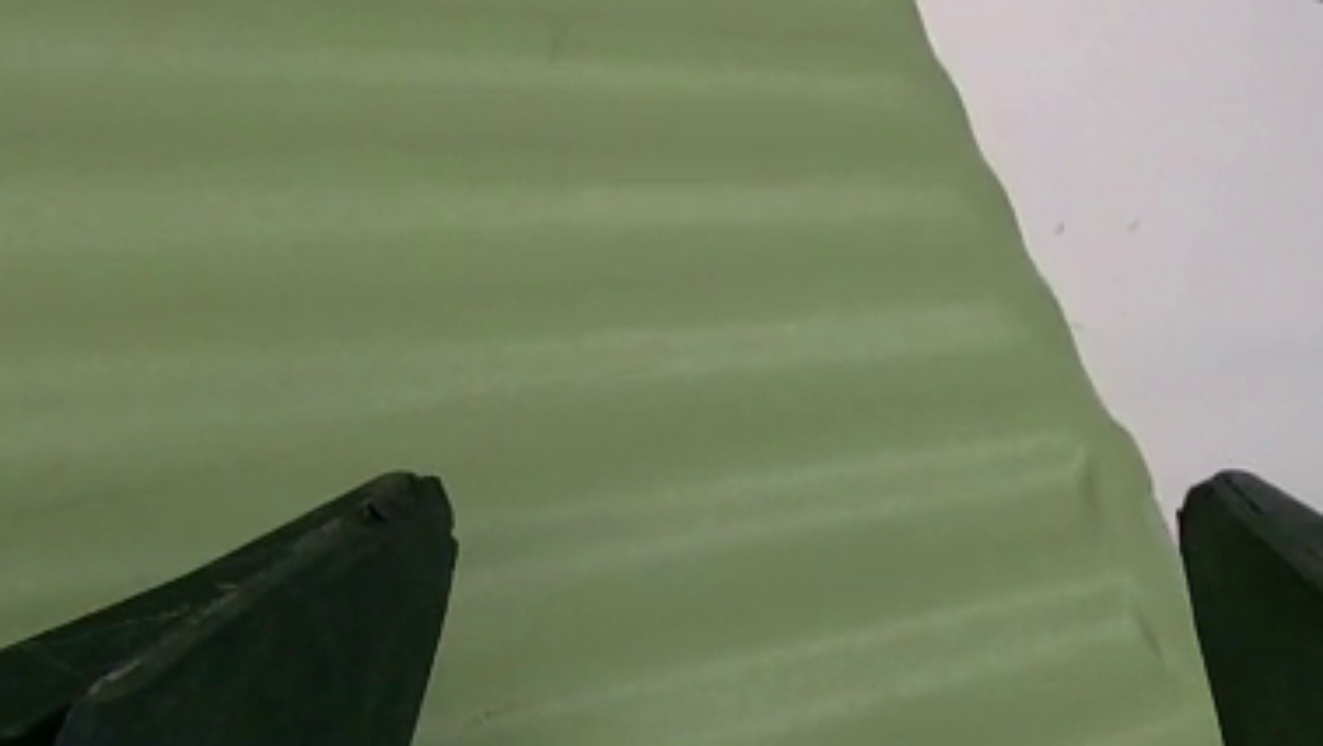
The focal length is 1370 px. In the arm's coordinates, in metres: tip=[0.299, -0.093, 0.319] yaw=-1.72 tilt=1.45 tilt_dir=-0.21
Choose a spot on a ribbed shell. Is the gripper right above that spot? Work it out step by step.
Ribbed shell: pixel (369, 110)
Where the gripper would land: (616, 679)
Offset right in the image ~ -0.053 m
Offset up in the image ~ 0.094 m
Image right, in the arm's axes = (cos(yaw), sin(yaw)) = (cos(-1.72), sin(-1.72)) = (-0.149, -0.989)
Image up, in the arm's axes = (-sin(yaw), cos(yaw)) = (0.989, -0.149)
Move = offset right * image right + offset up * image up = -0.053 * (-0.149, -0.989) + 0.094 * (0.989, -0.149) = (0.101, 0.038) m
Target = tip + move = (0.299, -0.093) + (0.101, 0.038) = (0.400, -0.055) m
Length of the move = sqrt(0.101**2 + 0.038**2) = 0.108 m
Lined up (within 0.02 m)? 0.108 >= 0.02, so no
